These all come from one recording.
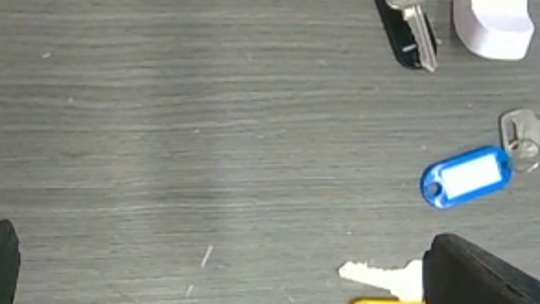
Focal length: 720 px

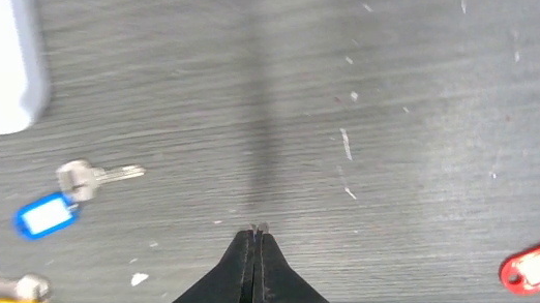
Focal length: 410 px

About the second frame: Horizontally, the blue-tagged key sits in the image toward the left.
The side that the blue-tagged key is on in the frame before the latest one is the right.
